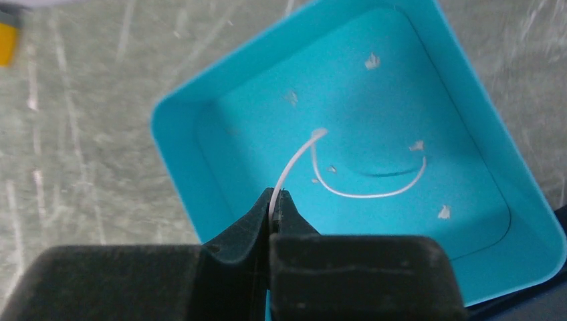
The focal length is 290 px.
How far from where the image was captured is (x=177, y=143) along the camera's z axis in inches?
8.17

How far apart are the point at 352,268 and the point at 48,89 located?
35.7 centimetres

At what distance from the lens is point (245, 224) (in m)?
0.095

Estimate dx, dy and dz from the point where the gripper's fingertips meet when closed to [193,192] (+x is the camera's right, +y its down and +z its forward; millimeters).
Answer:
(-60, 5, 52)

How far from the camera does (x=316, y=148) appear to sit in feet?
0.722

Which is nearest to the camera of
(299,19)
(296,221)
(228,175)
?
(296,221)

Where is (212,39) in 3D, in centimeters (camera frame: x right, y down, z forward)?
(-6.3, -9.8, 23.7)

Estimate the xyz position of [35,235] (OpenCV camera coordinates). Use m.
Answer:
(-0.260, 0.079, 0.295)

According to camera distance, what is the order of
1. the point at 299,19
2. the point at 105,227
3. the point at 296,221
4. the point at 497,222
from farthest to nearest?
the point at 105,227 > the point at 497,222 > the point at 299,19 > the point at 296,221

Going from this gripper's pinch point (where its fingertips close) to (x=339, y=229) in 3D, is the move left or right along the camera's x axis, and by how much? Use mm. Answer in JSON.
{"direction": "right", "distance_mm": 44}

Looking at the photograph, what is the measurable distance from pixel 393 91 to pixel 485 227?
11.2cm

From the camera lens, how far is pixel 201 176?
0.222m

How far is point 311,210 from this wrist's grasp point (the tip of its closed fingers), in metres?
0.081

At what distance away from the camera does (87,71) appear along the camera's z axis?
0.881ft

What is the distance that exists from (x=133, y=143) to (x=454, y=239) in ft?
0.892

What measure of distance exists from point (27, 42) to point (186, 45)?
17.7cm

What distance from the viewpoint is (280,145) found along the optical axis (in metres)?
0.227

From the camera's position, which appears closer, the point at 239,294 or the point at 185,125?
the point at 239,294

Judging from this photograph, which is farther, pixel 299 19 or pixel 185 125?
pixel 185 125

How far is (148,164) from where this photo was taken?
258mm

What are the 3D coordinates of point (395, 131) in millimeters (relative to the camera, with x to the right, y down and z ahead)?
(76, -20, 206)

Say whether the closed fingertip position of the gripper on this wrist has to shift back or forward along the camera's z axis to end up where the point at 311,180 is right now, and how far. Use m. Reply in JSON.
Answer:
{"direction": "forward", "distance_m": 0.073}

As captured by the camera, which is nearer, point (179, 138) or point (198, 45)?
point (179, 138)

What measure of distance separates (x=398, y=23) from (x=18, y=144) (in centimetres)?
37.4

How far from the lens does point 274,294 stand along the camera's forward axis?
30 mm

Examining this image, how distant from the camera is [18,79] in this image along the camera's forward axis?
289 millimetres

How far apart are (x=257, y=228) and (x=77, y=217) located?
27.6cm
